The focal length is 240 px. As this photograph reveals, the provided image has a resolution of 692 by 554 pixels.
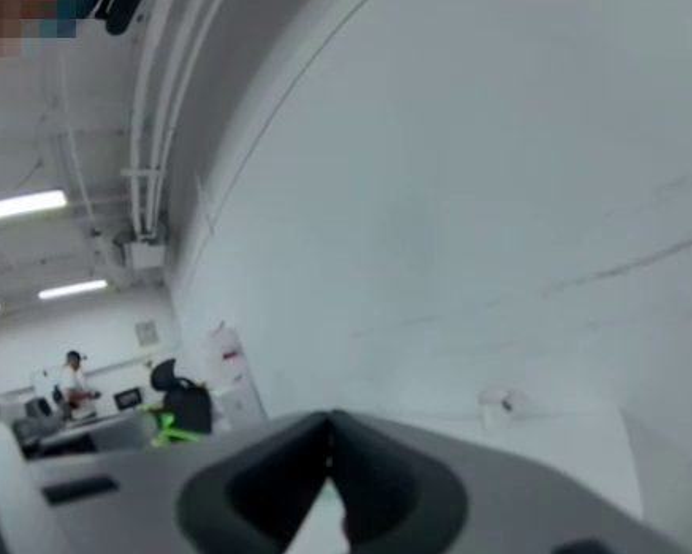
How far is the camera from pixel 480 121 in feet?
1.570

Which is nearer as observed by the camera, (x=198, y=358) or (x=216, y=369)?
(x=216, y=369)

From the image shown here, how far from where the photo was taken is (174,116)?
121.6 centimetres

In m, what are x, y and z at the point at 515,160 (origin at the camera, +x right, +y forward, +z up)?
(0.374, 0.448, 0.260)

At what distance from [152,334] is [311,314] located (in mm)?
5170

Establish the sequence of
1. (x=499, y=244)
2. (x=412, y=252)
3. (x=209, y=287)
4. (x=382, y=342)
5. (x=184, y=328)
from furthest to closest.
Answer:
(x=184, y=328)
(x=209, y=287)
(x=382, y=342)
(x=412, y=252)
(x=499, y=244)

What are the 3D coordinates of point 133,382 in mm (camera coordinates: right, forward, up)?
(-4397, 3612, -2142)

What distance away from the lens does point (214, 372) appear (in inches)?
62.82

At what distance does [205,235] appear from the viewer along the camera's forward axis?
1.958 meters

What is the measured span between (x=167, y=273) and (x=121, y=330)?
1.611 meters

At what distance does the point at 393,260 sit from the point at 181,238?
10.559 feet

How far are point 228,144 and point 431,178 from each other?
4.874 ft

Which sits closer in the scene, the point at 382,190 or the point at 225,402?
the point at 382,190

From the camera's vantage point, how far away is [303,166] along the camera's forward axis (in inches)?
36.21

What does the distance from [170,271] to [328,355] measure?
4.388m

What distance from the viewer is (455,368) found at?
1.991 feet

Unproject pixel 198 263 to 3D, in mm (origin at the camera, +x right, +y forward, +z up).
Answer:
(-1551, 2266, 161)

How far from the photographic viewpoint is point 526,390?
0.478 meters

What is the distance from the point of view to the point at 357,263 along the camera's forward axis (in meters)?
0.804

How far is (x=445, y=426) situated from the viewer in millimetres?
627

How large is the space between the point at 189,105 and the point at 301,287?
2463mm

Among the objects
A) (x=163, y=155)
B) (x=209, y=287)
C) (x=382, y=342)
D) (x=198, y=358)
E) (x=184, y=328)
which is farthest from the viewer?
(x=184, y=328)

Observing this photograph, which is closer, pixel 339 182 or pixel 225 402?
pixel 339 182
